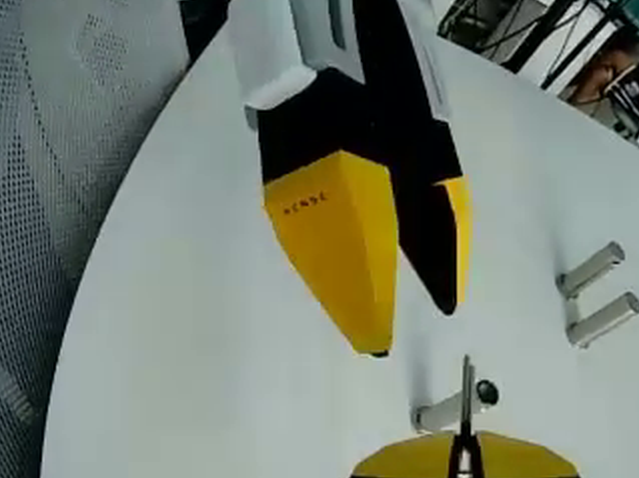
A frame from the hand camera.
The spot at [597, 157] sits 0.51 meters from the camera.
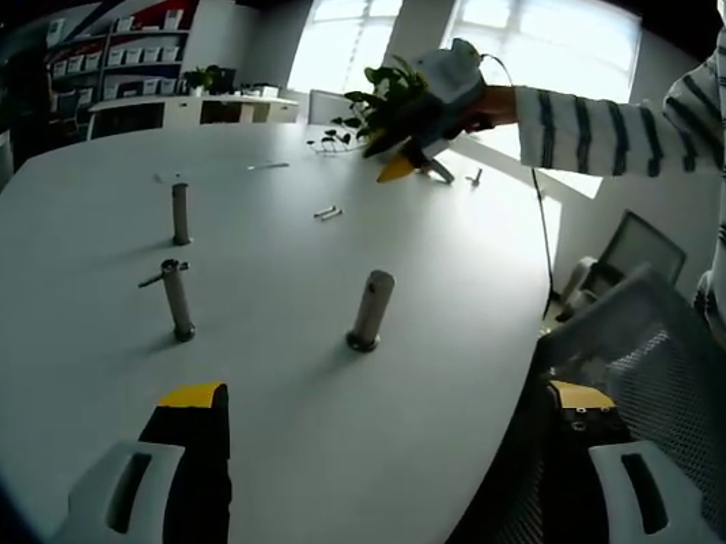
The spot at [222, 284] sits 0.25 meters from the camera.
